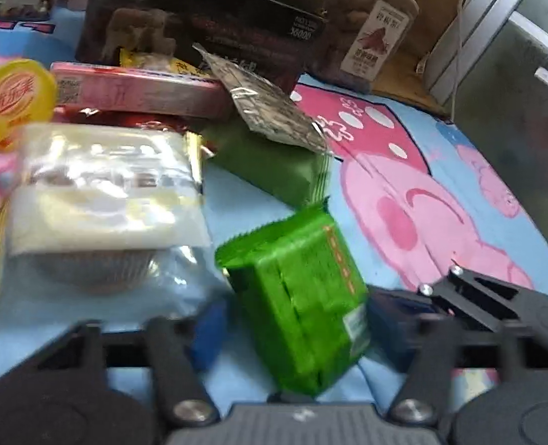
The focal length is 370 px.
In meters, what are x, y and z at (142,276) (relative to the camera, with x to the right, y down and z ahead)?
(-0.056, 0.023, 0.150)

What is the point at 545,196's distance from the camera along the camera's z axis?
1.713 ft

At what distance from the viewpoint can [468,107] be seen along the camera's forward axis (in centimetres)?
63.1

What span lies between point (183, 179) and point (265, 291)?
5.8cm

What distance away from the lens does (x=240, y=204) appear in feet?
0.70

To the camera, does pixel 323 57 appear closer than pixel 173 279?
No

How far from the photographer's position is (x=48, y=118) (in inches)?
6.78

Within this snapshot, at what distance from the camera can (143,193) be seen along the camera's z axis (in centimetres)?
14.4

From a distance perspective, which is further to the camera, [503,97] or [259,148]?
[503,97]

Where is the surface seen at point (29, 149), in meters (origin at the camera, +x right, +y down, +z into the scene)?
(-0.101, -0.029, 0.127)

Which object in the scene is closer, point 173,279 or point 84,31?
point 173,279

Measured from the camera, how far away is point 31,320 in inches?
4.67

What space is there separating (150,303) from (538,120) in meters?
0.67

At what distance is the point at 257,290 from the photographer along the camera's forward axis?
144 mm

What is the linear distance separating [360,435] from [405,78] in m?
0.68

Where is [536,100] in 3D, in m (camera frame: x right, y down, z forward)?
(0.459, -0.215, 0.514)

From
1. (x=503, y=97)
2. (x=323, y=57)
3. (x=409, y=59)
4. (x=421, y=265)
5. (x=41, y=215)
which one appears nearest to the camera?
(x=41, y=215)

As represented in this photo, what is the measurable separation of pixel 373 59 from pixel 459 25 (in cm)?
36.0

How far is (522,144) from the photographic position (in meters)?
0.55

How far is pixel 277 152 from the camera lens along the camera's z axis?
226 mm

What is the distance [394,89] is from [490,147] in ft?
0.79

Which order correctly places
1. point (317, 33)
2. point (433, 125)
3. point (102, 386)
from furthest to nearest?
point (433, 125), point (317, 33), point (102, 386)

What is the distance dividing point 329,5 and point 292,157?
0.30 m
